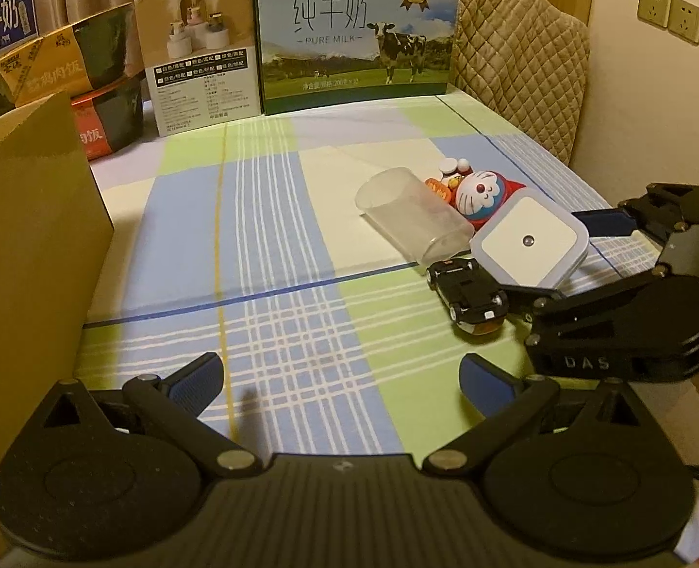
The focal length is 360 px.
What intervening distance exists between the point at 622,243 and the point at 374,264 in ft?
0.790

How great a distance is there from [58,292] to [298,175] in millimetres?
218

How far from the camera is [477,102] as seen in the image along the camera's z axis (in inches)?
18.35

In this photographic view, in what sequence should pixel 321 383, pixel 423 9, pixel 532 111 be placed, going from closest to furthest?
pixel 321 383, pixel 423 9, pixel 532 111

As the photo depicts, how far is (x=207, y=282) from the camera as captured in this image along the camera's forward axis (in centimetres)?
22.4

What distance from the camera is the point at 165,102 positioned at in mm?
341

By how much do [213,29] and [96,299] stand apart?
30.5 centimetres

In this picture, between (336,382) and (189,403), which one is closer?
(189,403)

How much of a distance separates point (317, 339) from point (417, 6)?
0.429 metres

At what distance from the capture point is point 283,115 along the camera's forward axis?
1.314 ft

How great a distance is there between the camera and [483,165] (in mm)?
335

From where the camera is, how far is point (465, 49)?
51.0cm

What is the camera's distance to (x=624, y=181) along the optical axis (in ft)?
2.131

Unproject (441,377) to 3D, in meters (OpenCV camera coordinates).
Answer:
(0.049, 0.050, 0.184)

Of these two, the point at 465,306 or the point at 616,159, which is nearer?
the point at 465,306

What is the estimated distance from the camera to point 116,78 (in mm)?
299

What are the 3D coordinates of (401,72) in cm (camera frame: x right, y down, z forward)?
(7.1, -28.3, 42.5)

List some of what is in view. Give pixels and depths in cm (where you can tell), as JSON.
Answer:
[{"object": "open cardboard box", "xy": [26, 252]}, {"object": "white product box", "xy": [201, 58], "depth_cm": 32.1}, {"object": "milk carton case", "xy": [356, 33], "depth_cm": 36.3}]
